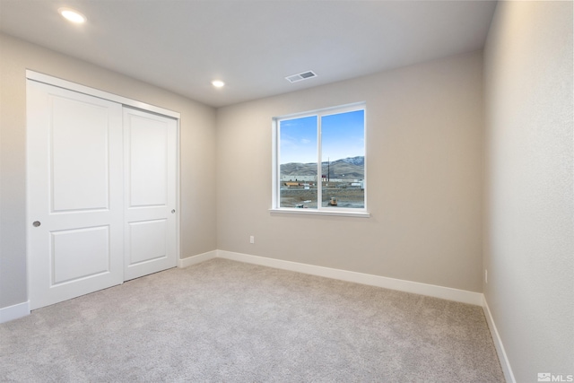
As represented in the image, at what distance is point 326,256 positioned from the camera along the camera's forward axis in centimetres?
366

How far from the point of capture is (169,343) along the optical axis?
2.07 metres

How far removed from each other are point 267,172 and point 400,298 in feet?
8.24

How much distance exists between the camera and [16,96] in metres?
2.50

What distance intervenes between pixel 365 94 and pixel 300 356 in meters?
2.98

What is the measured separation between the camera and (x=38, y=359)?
1881 mm

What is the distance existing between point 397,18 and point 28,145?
3671 mm

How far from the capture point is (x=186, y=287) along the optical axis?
326 cm

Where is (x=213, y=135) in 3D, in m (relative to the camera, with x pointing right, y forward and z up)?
(-1.30, 4.67, 0.99)

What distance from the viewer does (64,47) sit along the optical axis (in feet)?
8.86

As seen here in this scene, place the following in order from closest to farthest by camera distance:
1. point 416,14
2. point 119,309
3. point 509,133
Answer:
point 509,133, point 416,14, point 119,309

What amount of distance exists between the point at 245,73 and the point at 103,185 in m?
2.22

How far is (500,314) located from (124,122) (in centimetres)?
436

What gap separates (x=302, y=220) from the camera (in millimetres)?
3871

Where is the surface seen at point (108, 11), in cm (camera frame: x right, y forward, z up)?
(-146, 214, 147)

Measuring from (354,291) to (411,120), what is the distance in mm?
2126

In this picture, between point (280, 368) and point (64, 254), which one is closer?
point (280, 368)

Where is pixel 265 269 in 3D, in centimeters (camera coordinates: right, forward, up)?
(-33, 398, -119)

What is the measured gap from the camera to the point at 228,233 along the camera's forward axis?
15.1ft

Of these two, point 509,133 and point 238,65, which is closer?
point 509,133

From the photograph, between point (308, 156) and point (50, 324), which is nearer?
point (50, 324)

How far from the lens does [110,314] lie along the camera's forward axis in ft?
8.38

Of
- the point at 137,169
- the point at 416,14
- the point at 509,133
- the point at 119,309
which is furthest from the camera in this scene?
the point at 137,169
